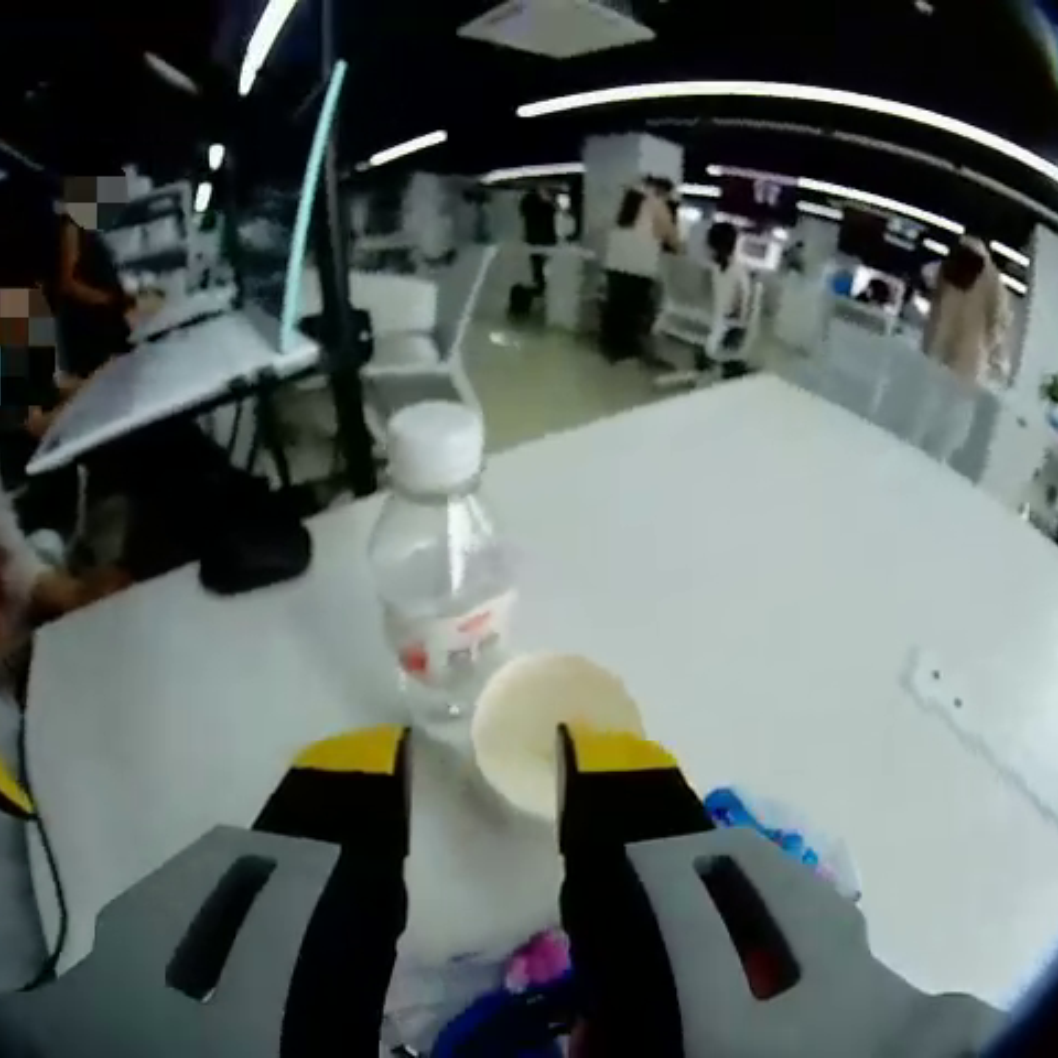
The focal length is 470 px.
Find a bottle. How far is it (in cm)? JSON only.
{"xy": [444, 571], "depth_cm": 16.3}
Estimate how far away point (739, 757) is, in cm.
20.7
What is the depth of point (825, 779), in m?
0.180
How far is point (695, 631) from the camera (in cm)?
28.7
